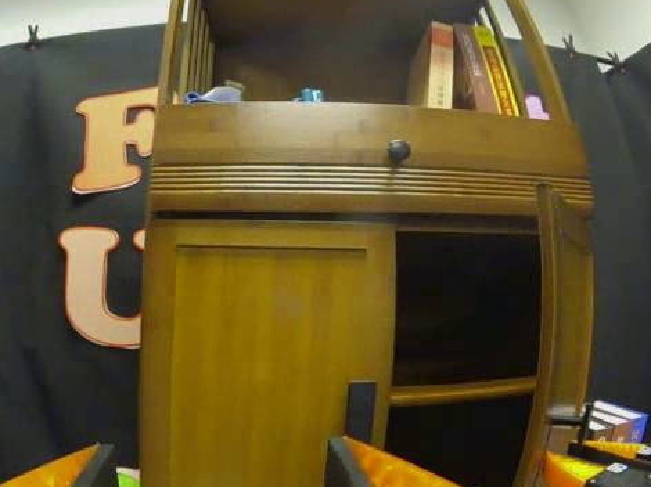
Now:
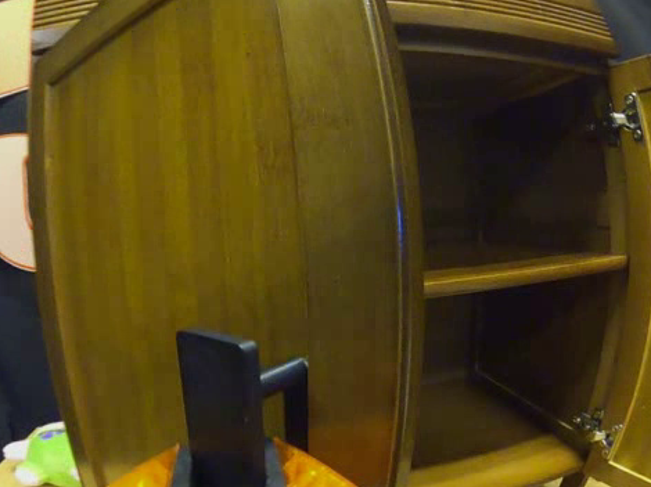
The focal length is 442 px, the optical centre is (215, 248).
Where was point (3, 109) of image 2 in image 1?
[92, 204]
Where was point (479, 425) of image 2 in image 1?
out of view
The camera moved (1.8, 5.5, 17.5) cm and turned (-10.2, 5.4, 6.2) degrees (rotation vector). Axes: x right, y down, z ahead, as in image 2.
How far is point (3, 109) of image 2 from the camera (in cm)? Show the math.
Match in image 1: (92, 204)
Lens distortion: too large to triangulate
Estimated depth: about 85.9 cm
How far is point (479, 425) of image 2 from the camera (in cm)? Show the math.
Match in image 1: out of view, so can't triangulate
Estimated depth: about 51.3 cm
